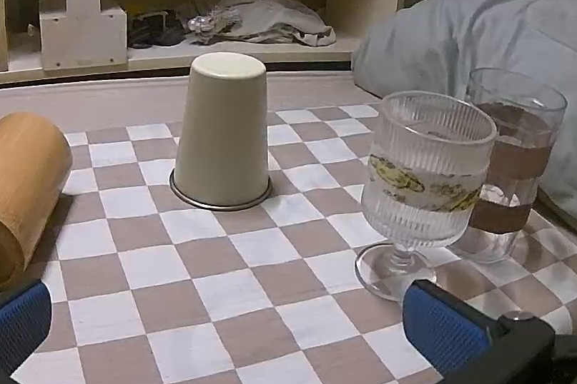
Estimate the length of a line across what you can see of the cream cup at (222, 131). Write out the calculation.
Physical size ≈ 6.4 cm
Edge pixels: (180, 134), (267, 129)
Size in the image = sqrt((267 - 180)^2 + (134 - 129)^2) = 87 px
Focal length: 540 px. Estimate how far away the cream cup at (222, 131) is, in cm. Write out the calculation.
Depth = focal length * physical size / size in the image = 540 * 6.4 / 87 = 39.7 cm
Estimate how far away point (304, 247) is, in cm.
36.9
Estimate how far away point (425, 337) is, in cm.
12.5
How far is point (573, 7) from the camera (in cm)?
61.4
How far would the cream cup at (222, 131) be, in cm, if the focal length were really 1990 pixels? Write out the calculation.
Depth = focal length * physical size / size in the image = 1990 * 6.4 / 87 = 146.4 cm
